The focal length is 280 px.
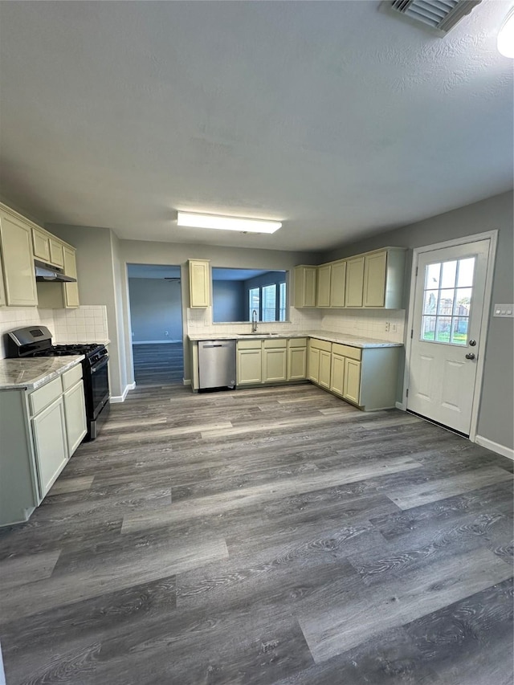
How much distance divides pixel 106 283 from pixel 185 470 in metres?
2.85

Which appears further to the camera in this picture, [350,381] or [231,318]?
[231,318]

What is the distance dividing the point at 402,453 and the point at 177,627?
7.66 ft

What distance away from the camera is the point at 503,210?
2.63m

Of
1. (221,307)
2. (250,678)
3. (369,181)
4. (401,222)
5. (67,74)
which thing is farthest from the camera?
(221,307)

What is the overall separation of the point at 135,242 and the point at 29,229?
7.27 ft

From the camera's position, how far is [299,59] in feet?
4.00

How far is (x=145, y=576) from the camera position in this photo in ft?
4.89

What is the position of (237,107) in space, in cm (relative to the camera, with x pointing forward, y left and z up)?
(152, 11, 129)

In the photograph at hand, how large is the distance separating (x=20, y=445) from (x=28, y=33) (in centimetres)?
213

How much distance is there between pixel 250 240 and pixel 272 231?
3.28ft

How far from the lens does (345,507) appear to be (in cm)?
200

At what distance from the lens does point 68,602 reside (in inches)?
53.2

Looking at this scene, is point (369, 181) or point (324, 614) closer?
point (324, 614)

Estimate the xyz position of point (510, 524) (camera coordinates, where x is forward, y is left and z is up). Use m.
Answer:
(1.83, -1.68, -1.21)

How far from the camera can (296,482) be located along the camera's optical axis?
2.28 m

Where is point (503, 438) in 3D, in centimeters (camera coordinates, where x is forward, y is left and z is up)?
(269, -240, -93)

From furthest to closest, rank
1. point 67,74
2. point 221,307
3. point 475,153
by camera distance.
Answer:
point 221,307 → point 475,153 → point 67,74

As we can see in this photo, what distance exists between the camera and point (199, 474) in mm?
2395

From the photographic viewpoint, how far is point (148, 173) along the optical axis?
2.24 m

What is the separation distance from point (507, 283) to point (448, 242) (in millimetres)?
818

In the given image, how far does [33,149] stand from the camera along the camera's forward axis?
1.90m

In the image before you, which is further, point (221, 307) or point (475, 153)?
point (221, 307)
